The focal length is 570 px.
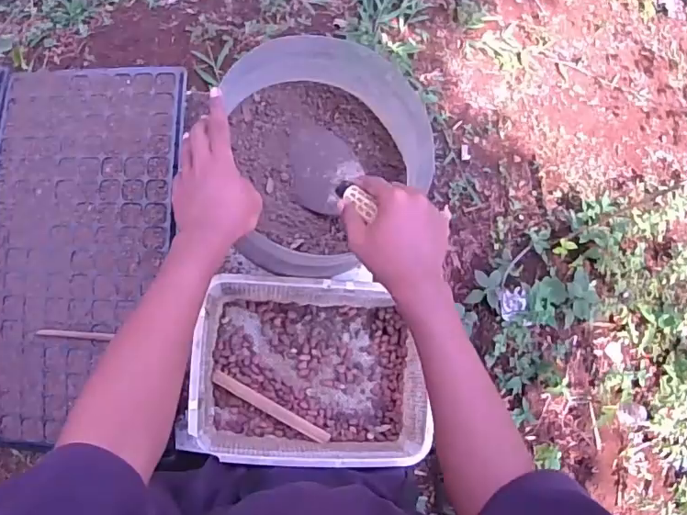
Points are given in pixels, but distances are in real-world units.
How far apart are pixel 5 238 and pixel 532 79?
5.407 ft

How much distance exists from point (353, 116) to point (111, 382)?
18.49 inches

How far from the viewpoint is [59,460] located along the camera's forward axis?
1.039ft

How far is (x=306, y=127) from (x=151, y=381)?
1.298 feet

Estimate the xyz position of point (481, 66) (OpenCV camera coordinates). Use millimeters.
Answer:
(450, -601, 1689)

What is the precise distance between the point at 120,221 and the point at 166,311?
302mm

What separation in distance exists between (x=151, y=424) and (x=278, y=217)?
0.315m

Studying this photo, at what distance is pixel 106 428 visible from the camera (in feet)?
1.148

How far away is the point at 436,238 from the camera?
49.4cm

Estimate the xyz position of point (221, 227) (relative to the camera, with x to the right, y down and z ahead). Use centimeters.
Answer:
(-11.1, -2.7, 50.5)

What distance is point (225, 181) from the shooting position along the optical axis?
0.530 metres

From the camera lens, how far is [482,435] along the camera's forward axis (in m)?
0.427

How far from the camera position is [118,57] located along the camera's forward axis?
1440mm

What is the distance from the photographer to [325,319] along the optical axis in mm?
741

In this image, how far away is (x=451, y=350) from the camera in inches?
18.06

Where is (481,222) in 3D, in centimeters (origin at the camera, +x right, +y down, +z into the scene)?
(40.2, -9.8, 160.6)

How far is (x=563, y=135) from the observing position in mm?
1725
